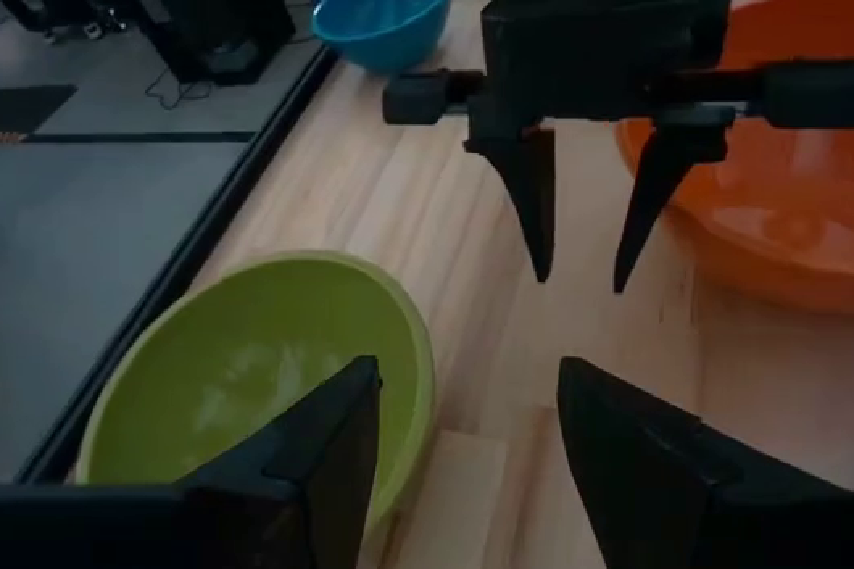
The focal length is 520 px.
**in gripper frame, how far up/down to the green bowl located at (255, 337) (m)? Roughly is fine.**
down: 0.09 m

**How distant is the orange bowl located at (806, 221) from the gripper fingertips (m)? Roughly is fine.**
0.32 m

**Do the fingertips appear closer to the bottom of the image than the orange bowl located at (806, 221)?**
yes

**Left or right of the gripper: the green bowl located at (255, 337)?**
left

